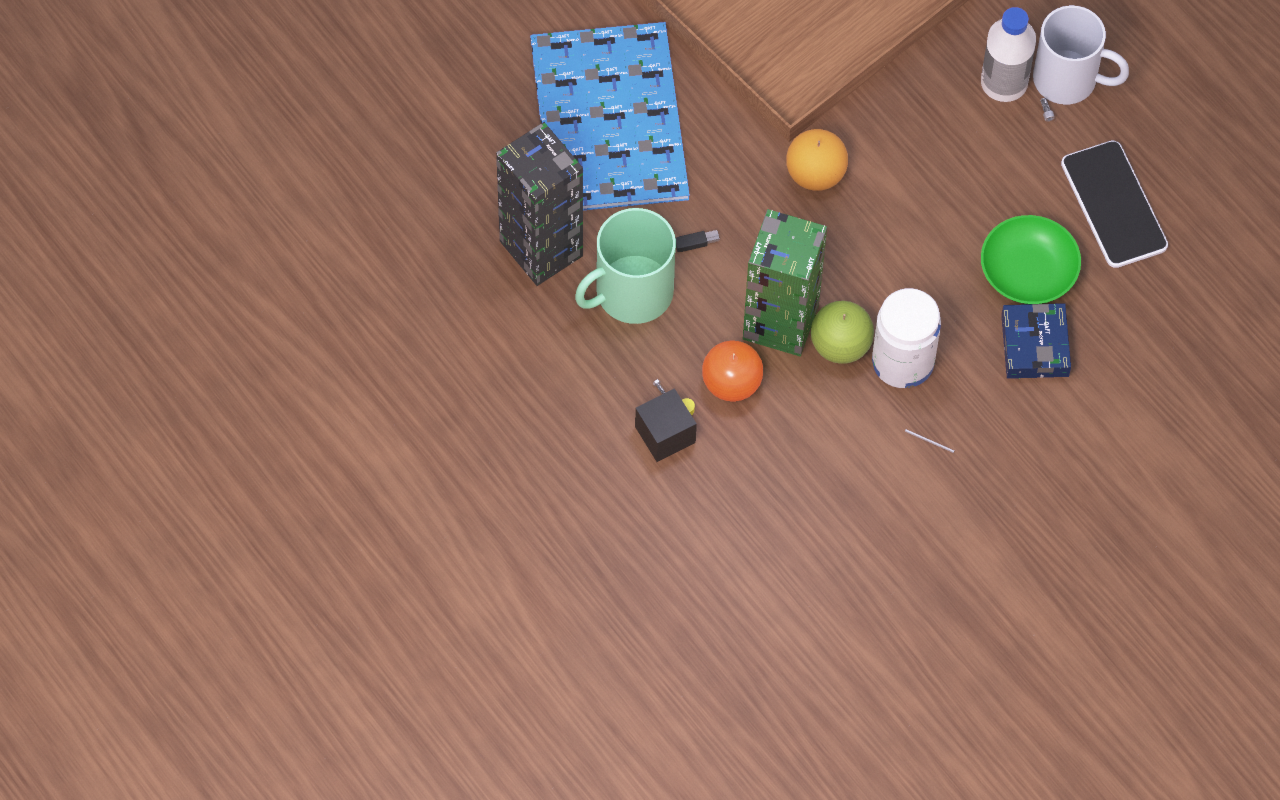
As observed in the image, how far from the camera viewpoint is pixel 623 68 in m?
5.032

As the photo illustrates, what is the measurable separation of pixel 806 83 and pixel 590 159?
10.98 inches

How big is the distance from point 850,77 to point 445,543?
30.21 inches

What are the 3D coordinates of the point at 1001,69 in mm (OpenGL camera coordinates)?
(424, 387, -4968)

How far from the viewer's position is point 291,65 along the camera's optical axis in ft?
16.543

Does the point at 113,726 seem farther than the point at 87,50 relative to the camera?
No

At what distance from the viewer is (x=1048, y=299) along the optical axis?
4888 mm

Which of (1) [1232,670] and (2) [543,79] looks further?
(2) [543,79]

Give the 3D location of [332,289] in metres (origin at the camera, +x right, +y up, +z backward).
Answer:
(-0.356, 0.128, -4.912)

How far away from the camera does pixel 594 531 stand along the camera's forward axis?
4.782 m

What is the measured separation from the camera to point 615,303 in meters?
4.865

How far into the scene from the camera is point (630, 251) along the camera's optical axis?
492.1cm

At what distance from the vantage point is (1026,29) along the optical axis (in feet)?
16.173

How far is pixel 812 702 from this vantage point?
15.402ft

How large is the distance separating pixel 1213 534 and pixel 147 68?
1372 mm

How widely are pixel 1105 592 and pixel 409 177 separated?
0.952 meters
